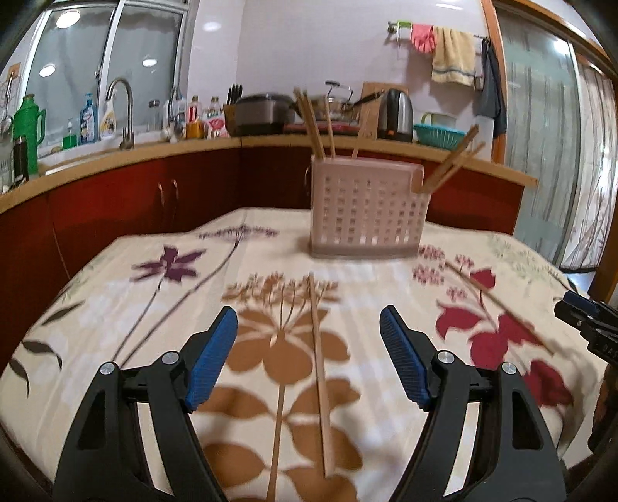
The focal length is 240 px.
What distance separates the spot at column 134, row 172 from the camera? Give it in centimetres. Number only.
53.1
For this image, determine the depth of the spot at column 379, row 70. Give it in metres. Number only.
1.008
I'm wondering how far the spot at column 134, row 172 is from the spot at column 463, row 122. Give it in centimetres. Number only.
144.4
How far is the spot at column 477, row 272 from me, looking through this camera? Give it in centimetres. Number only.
32.9
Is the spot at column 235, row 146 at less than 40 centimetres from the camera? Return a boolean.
False
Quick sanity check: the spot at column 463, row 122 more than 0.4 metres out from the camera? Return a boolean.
True
